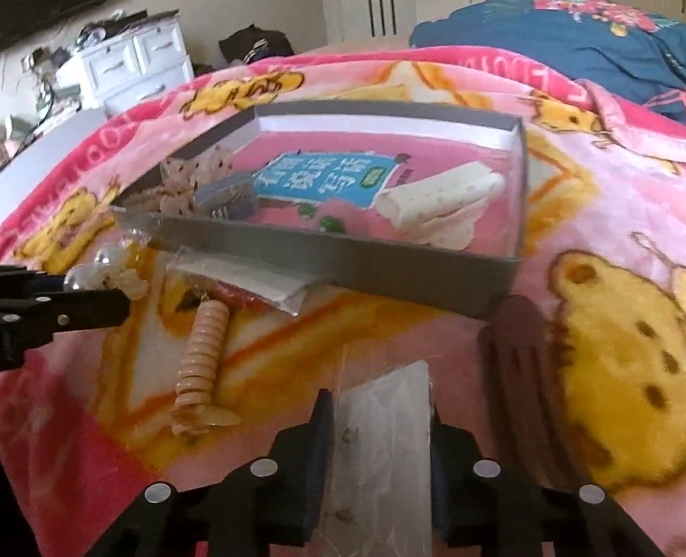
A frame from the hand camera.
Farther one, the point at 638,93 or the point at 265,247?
the point at 638,93
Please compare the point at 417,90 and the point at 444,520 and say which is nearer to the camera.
the point at 444,520
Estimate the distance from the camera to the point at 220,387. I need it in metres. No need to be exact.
0.15 m
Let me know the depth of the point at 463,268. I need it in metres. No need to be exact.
0.15 m
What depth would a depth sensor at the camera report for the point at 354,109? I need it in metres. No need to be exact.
0.35 m
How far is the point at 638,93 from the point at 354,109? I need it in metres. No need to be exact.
0.47 m
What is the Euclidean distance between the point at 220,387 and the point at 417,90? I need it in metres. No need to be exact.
0.48 m
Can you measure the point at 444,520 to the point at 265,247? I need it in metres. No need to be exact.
0.16 m
